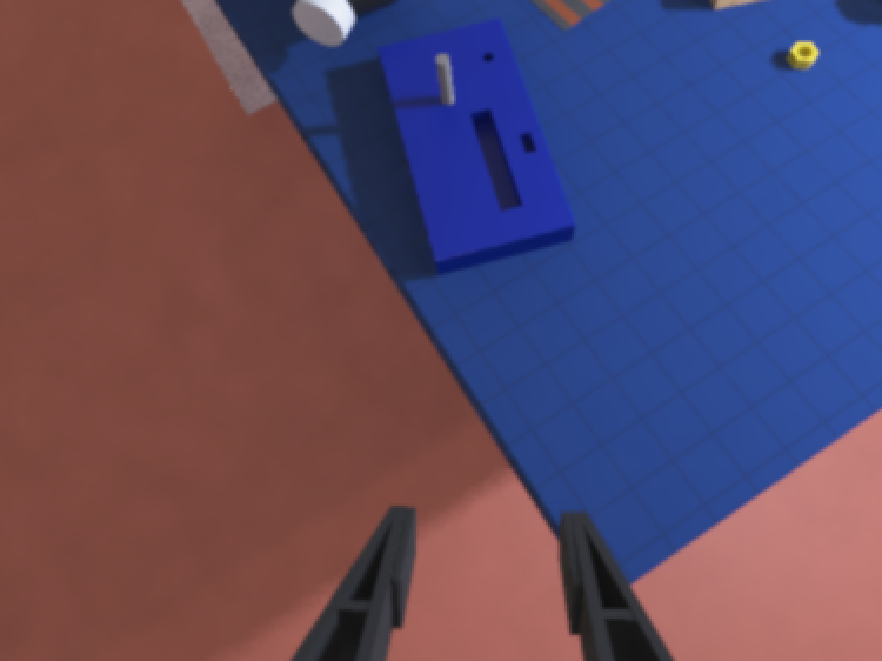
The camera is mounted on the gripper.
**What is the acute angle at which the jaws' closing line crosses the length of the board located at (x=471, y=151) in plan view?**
73°

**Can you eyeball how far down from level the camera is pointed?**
70°

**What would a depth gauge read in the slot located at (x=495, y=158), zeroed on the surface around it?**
0.4 in

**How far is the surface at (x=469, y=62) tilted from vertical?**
89°

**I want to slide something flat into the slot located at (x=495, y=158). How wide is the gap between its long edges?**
0.4 in

